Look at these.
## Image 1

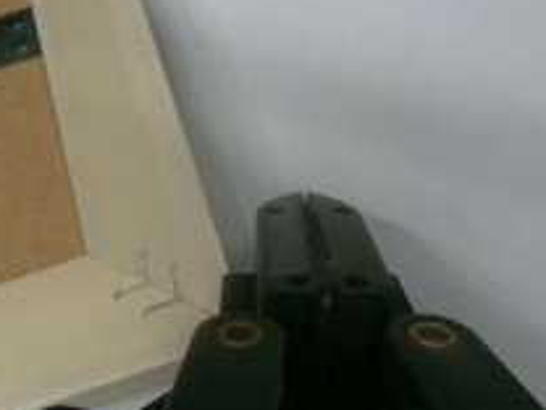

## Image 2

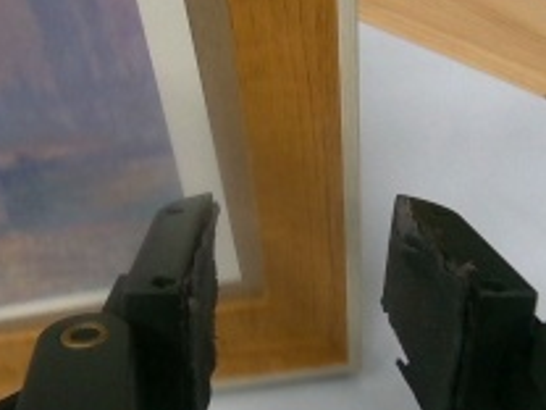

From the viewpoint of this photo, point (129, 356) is 0.07 m away.
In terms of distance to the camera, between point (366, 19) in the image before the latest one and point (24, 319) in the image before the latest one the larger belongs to point (366, 19) in the image before the latest one.
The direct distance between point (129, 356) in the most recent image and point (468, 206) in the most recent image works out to 0.19 m.
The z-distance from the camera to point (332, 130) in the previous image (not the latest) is 0.13 m.
